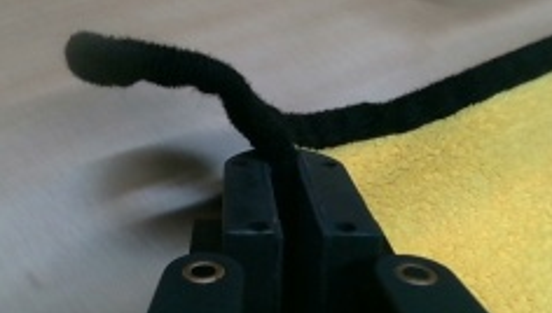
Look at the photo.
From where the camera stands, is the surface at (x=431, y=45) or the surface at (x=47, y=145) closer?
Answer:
surface at (x=47, y=145)
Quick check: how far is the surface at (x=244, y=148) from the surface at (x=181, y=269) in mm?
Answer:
47
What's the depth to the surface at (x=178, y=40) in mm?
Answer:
134
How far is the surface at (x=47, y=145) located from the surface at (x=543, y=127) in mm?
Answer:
131
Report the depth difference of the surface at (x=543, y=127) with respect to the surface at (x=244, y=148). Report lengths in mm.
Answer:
35
